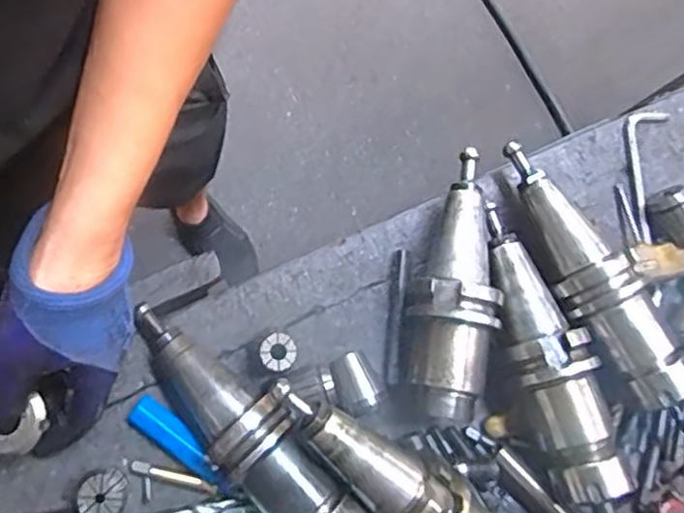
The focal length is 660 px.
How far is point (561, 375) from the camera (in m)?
0.424
